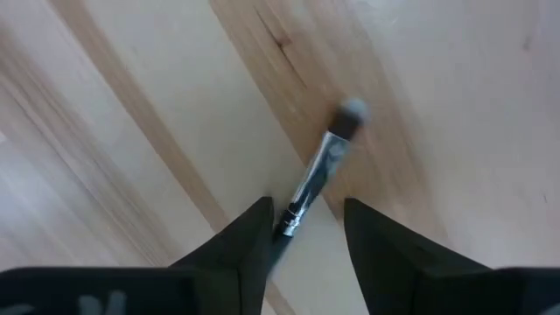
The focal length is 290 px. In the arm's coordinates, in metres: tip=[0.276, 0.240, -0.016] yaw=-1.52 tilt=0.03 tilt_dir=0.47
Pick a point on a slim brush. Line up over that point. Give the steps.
Slim brush: at (319, 171)
Where the gripper would land: (308, 207)
Gap right in the image ~ 0.003 m
Gap up in the image ~ 0.017 m
Image right, in the arm's axes = (cos(yaw), sin(yaw)) = (cos(-1.52), sin(-1.52)) = (0.051, -0.999)
Image up, in the arm's axes = (-sin(yaw), cos(yaw)) = (0.999, 0.051)
Move = gap right * image right + gap up * image up = 0.003 * (0.051, -0.999) + 0.017 * (0.999, 0.051) = (0.017, -0.002) m
Target = tip + move = (0.276, 0.240) + (0.017, -0.002) = (0.293, 0.238) m
Distance to move = sqrt(0.017**2 + (-0.002)**2) = 0.017 m
Lined up before the move (within 0.02 m)? 0.017 < 0.02, so yes
